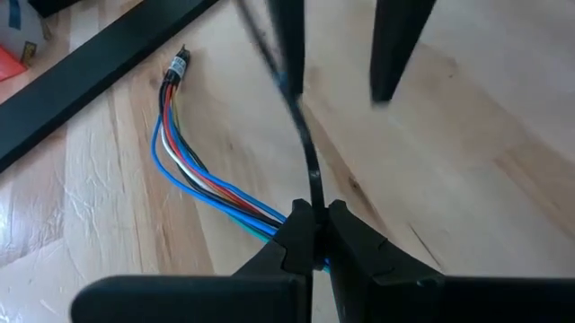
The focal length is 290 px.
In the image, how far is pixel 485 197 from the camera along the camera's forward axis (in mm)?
136

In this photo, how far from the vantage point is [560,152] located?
13.9 cm

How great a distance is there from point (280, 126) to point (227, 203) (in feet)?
0.196

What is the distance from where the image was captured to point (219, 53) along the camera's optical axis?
23.9cm

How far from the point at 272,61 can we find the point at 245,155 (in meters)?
0.084

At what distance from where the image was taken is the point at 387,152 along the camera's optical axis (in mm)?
160

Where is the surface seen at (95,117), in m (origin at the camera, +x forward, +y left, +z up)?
(0.233, 0.157, 0.038)

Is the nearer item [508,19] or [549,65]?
[549,65]

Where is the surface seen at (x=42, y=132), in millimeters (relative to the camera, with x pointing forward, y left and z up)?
(229, 197, 25)

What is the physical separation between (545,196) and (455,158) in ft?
0.132

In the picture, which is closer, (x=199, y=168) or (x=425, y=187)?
(x=425, y=187)

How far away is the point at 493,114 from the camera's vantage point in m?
0.157

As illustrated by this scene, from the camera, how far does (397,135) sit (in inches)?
6.44

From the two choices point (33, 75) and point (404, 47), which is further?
point (33, 75)

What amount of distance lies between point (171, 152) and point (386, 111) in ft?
0.447

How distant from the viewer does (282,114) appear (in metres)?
0.190

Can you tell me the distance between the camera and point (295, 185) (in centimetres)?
16.2
